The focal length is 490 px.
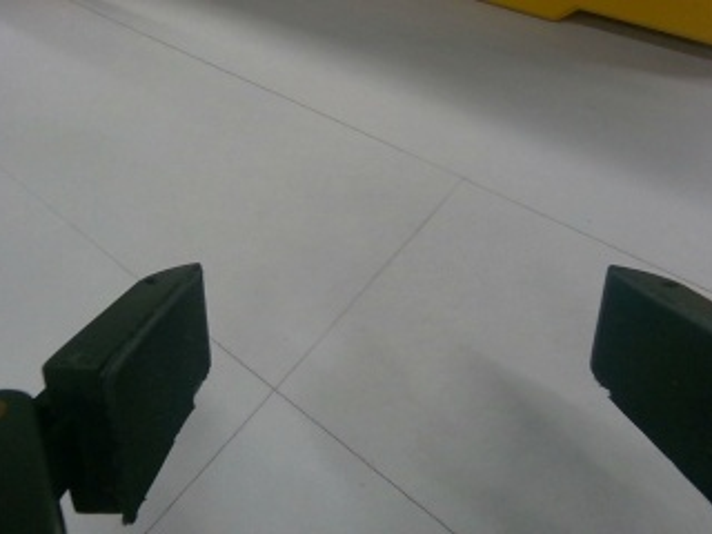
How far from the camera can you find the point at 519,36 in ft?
0.69

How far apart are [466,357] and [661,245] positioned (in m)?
0.07

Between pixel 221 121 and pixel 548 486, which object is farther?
pixel 221 121

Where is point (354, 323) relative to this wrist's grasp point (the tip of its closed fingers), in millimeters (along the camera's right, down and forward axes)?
(-9, 10, 25)

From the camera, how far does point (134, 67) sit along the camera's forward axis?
21.9 centimetres

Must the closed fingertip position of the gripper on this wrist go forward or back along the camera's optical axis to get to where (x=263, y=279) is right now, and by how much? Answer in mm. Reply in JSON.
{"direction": "forward", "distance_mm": 36}

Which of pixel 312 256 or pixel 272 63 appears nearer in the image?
pixel 312 256

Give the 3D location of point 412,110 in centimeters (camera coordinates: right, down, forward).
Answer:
(2.2, -6.1, 18.8)

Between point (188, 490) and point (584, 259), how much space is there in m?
0.12

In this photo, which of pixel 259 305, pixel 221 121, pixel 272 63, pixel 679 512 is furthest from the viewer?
pixel 272 63

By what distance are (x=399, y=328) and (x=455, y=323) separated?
0.02 meters

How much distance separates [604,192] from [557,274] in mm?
39

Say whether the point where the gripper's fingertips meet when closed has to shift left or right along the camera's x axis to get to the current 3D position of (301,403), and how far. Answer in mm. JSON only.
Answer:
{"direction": "left", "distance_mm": 23}

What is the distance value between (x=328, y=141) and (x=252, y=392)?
0.321 ft

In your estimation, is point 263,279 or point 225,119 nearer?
point 263,279

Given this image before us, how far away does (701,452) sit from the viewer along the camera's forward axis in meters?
0.07

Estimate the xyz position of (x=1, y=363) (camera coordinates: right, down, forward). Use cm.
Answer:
(-10.1, 2.8, 13.7)

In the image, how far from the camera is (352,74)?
0.670ft

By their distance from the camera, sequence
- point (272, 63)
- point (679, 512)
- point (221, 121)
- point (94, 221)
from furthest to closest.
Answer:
point (272, 63)
point (221, 121)
point (94, 221)
point (679, 512)

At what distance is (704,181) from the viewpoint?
15.9cm

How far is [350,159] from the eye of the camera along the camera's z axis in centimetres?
17.5

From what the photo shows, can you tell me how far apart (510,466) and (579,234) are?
0.07m

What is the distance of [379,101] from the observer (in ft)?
0.63

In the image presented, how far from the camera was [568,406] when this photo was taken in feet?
0.40

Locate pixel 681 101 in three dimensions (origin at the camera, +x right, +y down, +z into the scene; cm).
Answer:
(12.3, -6.3, 18.2)

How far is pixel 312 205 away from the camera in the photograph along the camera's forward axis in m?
0.16

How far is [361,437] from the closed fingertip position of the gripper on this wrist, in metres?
0.04
